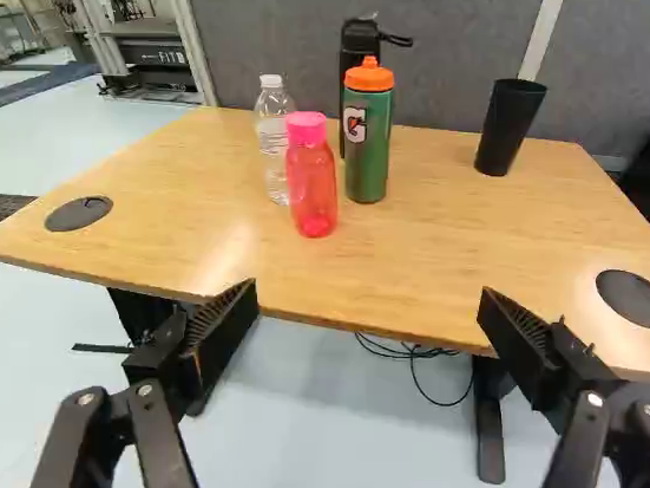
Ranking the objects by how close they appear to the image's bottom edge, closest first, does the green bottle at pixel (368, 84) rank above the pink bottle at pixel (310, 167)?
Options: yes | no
no

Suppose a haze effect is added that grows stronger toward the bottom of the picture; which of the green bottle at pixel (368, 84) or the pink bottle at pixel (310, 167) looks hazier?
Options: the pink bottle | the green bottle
the pink bottle

